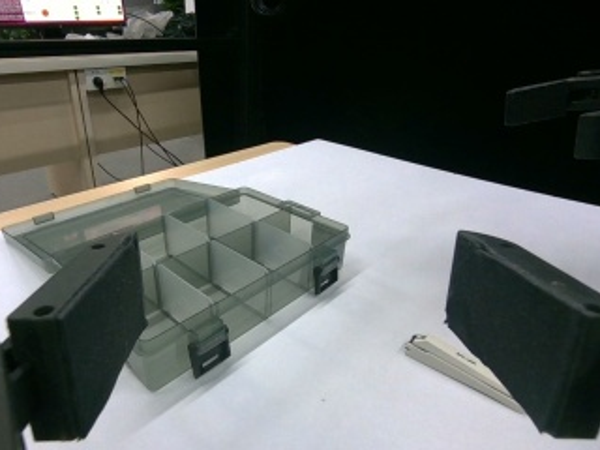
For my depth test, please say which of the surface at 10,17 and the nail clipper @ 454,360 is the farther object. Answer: That would be the surface at 10,17.
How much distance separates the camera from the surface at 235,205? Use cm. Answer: 40.9 centimeters or so.
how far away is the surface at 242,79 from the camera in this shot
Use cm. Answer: Maybe 112.9 centimeters.
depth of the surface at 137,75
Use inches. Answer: 44.8 inches or so.
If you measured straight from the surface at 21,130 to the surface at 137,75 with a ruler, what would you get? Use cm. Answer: Somewhere around 34.6 centimeters.
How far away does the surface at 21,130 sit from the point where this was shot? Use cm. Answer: It's about 99.7 centimeters away.
